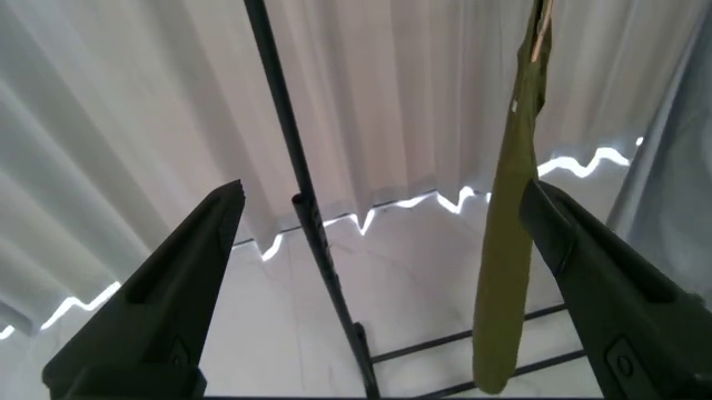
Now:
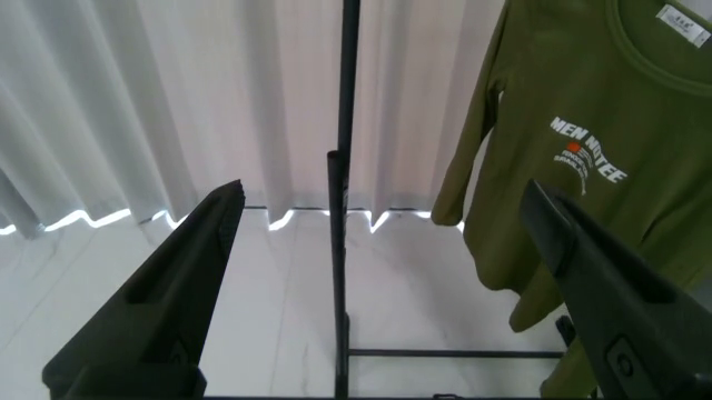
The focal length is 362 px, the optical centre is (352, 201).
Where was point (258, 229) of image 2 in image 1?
[251, 263]
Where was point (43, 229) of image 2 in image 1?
[41, 326]
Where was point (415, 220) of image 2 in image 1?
[401, 211]
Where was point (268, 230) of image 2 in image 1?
[262, 261]
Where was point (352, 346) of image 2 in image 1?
[372, 353]
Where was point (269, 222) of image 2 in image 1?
[261, 253]
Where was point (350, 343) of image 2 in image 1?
[371, 351]
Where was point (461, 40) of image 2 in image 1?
[395, 31]
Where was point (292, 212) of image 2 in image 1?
[280, 236]
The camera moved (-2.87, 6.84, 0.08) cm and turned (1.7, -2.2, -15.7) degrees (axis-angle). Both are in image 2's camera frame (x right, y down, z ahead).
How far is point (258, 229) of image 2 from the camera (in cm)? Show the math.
Match in image 1: (251, 263)
Lens distortion: small
Without the rotation = (251, 263) rotated by (-1.7, 2.2, 15.7) degrees = (251, 246)
Disparity in y = 246 − 229 = 17 px
Pixels from centre = 246 − 201 = 45 px
Depth = (focal length × move down − pixels from centre × move ahead) ÷ disparity = (362 × 6.84 − 45 × 0.08) ÷ 17 = (2476.08 − 3.6) ÷ 17 = 2472.48 ÷ 17 = 145.4 cm
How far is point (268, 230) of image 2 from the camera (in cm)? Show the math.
Match in image 1: (262, 261)
Lens distortion: small
Without the rotation = (262, 261) rotated by (-1.7, 2.2, 15.7) degrees = (262, 247)
Disparity in y = 247 − 230 = 17 px
Pixels from centre = 247 − 201 = 46 px
Depth = (focal length × move down − pixels from centre × move ahead) ÷ disparity = (362 × 6.84 − 46 × 0.08) ÷ 17 = (2476.08 − 3.68) ÷ 17 = 2472.4 ÷ 17 = 145.4 cm
